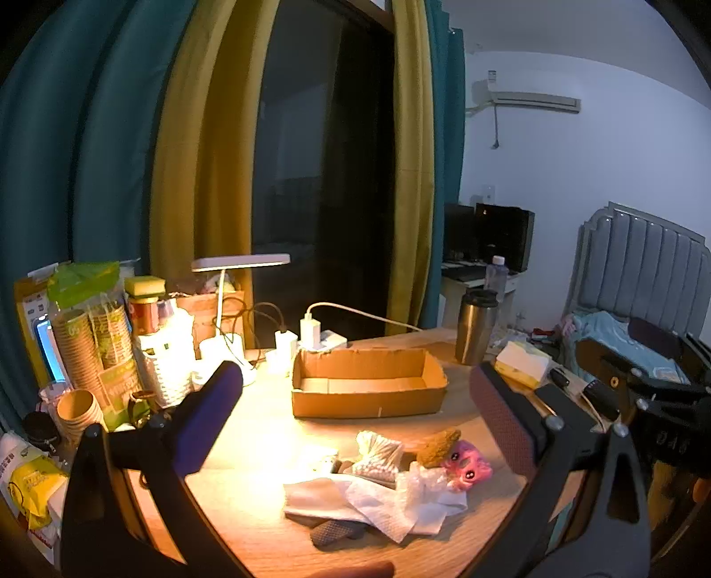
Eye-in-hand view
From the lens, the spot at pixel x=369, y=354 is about 51.9 centimetres away.
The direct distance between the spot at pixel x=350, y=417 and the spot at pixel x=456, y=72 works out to 202.0 centimetres.
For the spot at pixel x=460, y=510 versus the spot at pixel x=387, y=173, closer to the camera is the spot at pixel x=460, y=510.
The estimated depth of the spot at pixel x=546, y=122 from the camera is 146.8 centimetres.
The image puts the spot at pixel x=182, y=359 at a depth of 39.3 centimetres.
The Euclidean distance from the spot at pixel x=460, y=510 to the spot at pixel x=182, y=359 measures 48.5 centimetres.
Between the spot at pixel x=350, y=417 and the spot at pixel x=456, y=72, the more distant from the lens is the spot at pixel x=456, y=72.
